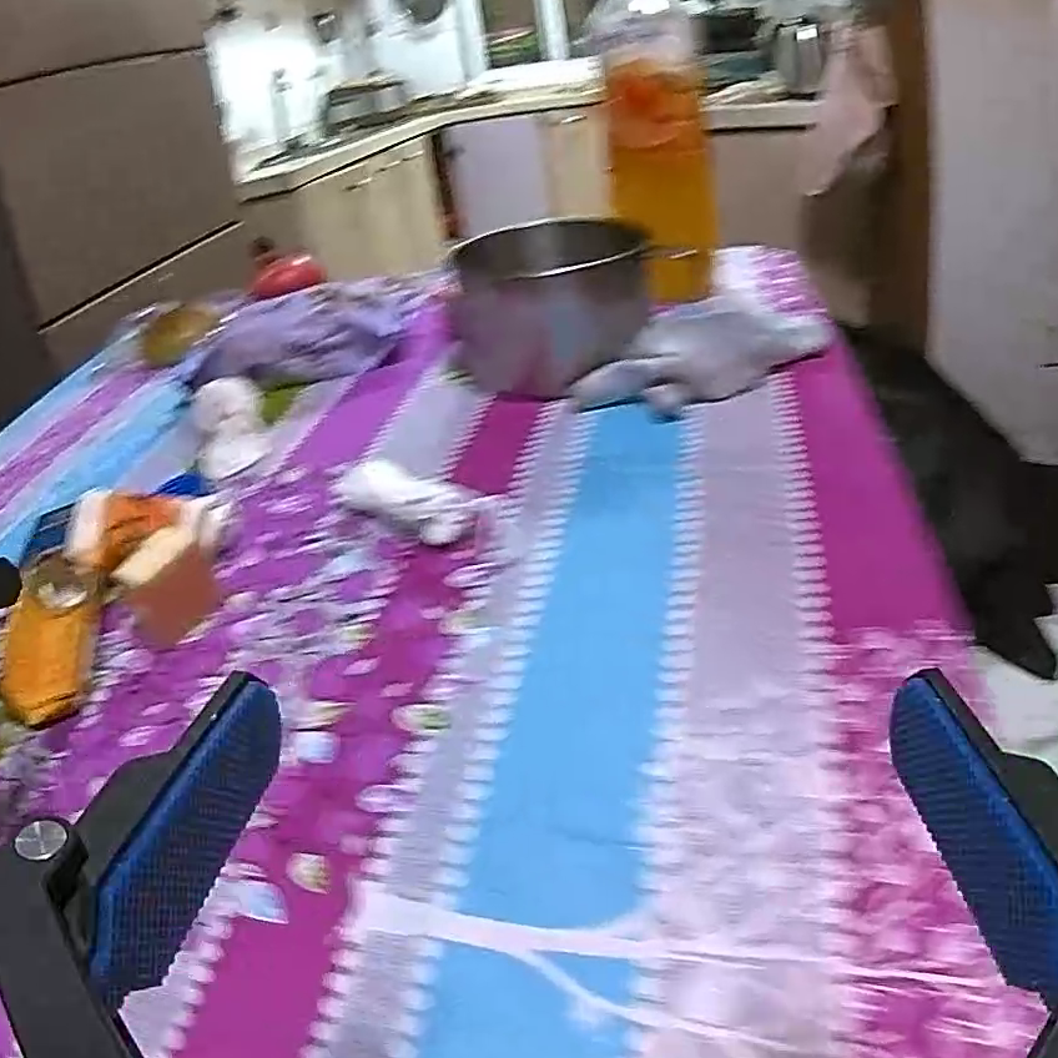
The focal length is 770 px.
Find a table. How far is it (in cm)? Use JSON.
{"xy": [589, 608], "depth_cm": 31.6}
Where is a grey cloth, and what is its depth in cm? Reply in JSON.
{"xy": [714, 352], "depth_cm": 45.1}
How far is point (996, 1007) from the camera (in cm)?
14.7
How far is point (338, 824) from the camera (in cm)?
23.0
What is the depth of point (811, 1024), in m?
0.16
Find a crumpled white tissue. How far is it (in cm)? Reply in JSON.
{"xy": [414, 502], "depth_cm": 36.6}
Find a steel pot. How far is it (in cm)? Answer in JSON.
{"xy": [552, 315], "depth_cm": 46.1}
